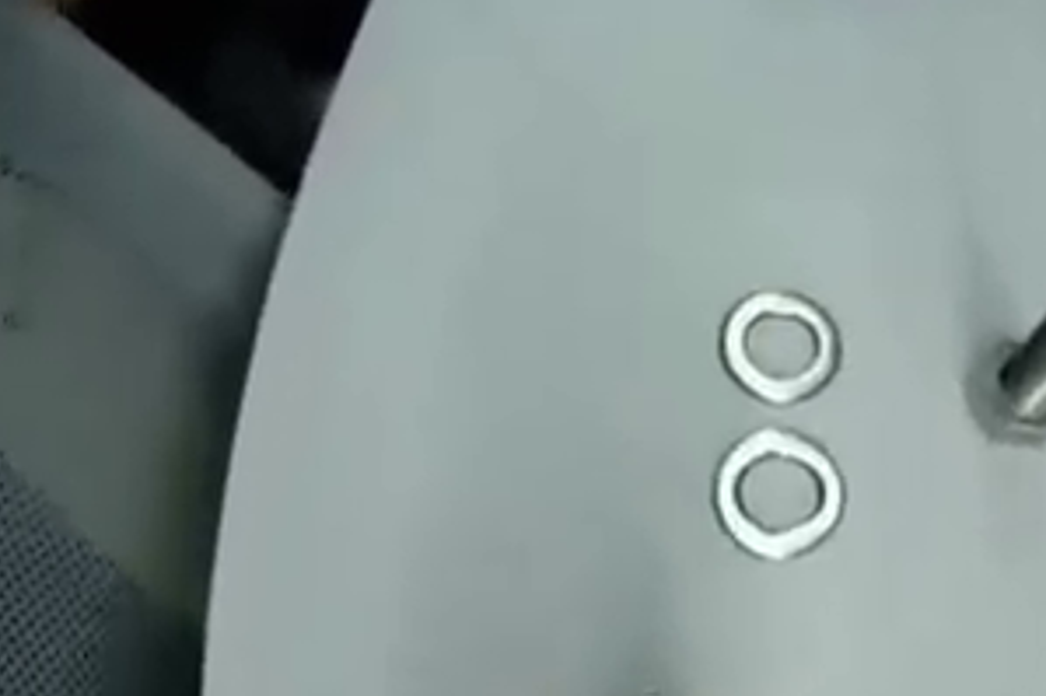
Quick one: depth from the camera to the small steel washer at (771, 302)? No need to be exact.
22 cm
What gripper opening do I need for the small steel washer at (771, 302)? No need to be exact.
3 cm
